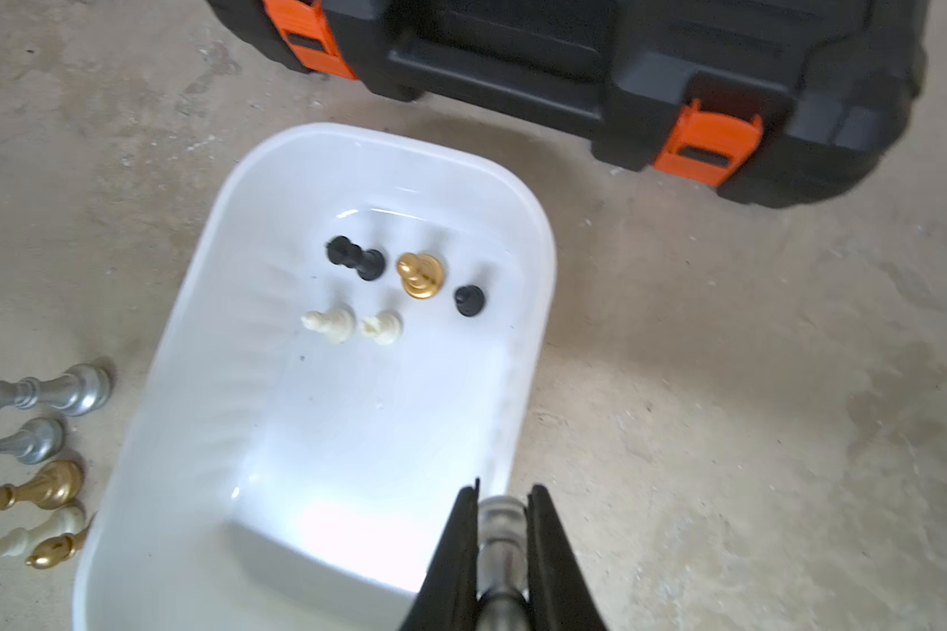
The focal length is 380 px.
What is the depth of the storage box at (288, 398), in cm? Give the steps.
True span ~ 16.5 cm
Opposite edges: (156, 350), (509, 478)
Span in the image = sqrt((509 - 156)**2 + (478 - 350)**2) = 375 px
Distance = focal length * true span / span in the image = 380 * 16.5 / 375 = 16.7 cm
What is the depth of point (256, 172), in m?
0.19
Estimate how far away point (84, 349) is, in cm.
24.6
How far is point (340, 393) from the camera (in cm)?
22.5
